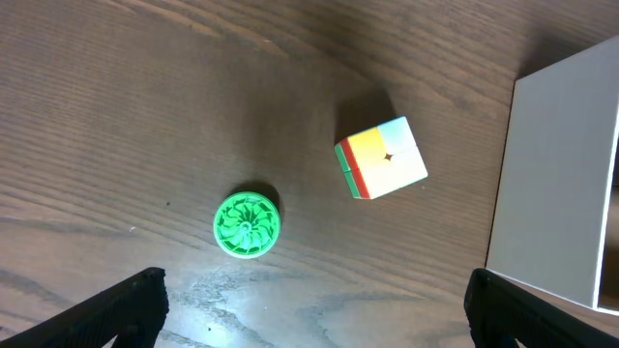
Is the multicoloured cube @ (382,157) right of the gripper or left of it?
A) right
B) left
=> A)
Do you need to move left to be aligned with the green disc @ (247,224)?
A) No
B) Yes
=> B)
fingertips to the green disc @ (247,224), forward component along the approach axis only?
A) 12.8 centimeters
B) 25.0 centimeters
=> A)
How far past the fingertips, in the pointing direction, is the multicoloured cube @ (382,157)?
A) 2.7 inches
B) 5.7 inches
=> B)
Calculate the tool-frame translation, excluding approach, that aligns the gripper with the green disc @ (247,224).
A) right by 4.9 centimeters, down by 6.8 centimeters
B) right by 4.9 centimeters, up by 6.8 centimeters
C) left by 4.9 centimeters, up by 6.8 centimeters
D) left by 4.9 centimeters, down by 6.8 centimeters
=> D)
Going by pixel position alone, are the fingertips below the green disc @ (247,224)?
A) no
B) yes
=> B)
